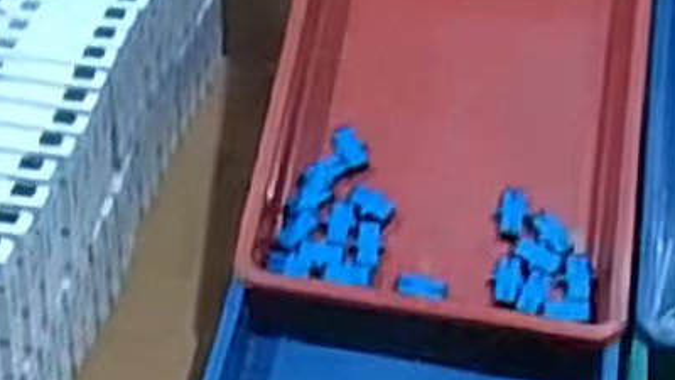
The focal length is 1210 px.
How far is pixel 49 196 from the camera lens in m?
0.66

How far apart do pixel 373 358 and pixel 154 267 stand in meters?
0.18

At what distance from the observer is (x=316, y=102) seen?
2.763 ft

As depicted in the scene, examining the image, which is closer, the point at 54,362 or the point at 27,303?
the point at 27,303

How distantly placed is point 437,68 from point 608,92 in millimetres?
116

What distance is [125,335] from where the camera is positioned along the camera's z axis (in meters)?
0.81

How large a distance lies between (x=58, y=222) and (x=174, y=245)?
195 mm

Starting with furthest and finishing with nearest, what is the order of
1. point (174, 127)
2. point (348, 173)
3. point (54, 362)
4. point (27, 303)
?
point (174, 127), point (348, 173), point (54, 362), point (27, 303)

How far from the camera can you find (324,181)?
31.44 inches

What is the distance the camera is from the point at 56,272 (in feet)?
2.27

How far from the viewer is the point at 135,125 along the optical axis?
805 millimetres

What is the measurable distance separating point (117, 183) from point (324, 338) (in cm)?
16.9

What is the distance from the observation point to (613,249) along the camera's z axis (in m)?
0.76

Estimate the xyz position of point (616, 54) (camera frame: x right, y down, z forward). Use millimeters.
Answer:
(185, -90, 816)

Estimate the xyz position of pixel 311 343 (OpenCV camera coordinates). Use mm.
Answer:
(-17, 98, 777)

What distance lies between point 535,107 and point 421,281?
0.503 ft

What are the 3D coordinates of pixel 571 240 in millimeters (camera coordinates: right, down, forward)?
(147, 32, 777)

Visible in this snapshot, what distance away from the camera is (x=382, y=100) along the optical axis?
844mm

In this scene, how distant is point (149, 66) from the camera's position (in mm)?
811

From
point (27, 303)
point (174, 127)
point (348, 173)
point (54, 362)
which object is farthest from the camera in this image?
point (174, 127)

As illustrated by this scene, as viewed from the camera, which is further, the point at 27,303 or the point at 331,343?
the point at 331,343

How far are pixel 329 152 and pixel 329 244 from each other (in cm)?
6.7

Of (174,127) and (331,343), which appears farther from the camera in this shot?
(174,127)
